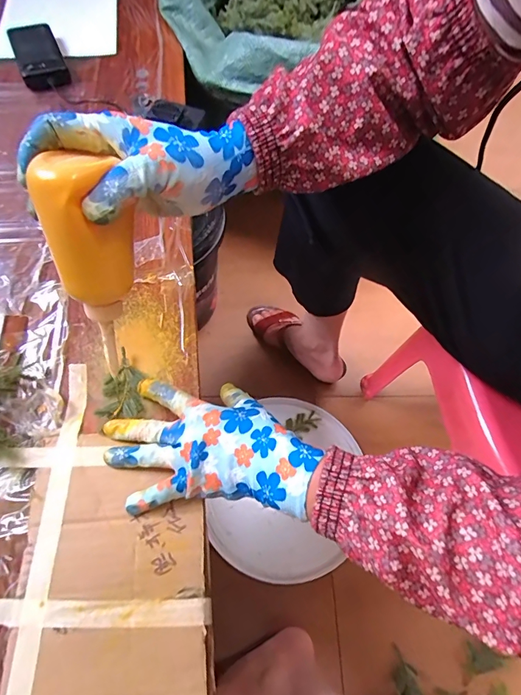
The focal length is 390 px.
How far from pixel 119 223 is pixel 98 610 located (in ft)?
0.978

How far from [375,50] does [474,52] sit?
0.073m

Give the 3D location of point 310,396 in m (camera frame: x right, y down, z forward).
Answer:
(0.099, 0.099, 0.782)

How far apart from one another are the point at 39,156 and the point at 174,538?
308mm

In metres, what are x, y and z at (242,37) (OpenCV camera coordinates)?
(-0.030, -0.503, 0.643)

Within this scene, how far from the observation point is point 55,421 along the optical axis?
1.237 feet

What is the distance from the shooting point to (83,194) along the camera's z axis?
24.5 centimetres

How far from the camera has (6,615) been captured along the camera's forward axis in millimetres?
303

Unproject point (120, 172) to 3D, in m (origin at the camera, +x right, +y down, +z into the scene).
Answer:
(-0.089, -0.111, 0.249)

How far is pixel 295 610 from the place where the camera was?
59.6cm

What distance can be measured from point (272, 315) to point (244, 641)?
0.559 m

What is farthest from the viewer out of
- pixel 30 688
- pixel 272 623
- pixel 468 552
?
pixel 272 623

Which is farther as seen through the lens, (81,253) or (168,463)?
(168,463)

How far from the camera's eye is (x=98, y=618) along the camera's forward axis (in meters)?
0.303

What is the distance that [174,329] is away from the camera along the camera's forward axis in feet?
1.439

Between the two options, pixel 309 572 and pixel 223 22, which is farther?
pixel 223 22

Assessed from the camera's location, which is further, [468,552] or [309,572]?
[309,572]

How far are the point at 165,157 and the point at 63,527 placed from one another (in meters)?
0.310

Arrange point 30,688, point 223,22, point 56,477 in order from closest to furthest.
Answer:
point 30,688 → point 56,477 → point 223,22

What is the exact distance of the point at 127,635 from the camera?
30.0 centimetres

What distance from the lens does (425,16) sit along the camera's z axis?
0.285 m

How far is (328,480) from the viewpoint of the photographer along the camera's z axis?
291 mm

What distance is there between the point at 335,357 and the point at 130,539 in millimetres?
454
